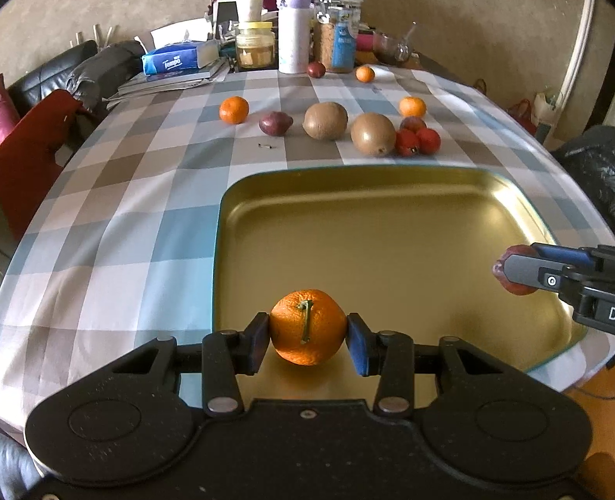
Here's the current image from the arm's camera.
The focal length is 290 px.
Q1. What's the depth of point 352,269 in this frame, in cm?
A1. About 22.3 cm

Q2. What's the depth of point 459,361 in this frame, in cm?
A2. About 7.5 cm

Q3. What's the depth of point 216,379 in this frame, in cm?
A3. About 7.0 cm

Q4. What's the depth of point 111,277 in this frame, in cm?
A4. About 21.0 cm

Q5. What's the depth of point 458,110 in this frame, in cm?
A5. About 46.5 cm

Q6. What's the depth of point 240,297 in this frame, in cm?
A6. About 20.2 cm

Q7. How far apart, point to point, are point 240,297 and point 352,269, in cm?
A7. About 8.7 cm

